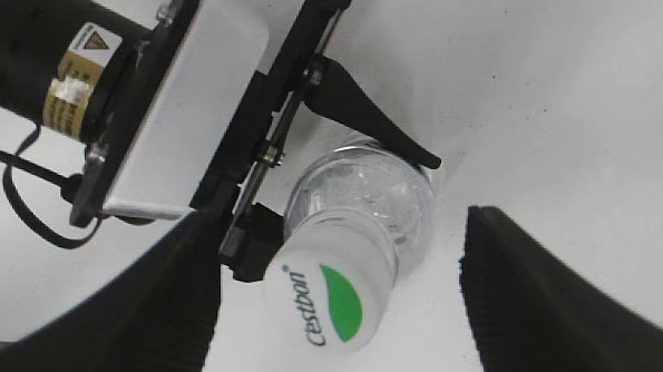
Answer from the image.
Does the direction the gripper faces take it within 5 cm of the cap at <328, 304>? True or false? true
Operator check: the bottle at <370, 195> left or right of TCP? right
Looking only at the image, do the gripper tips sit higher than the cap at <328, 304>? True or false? true
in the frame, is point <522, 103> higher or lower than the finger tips higher
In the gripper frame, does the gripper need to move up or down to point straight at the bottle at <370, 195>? down
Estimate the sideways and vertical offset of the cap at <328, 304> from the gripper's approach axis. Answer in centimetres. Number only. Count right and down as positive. -0.4, 2.2
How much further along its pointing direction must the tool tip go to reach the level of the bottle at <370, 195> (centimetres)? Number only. 6.9
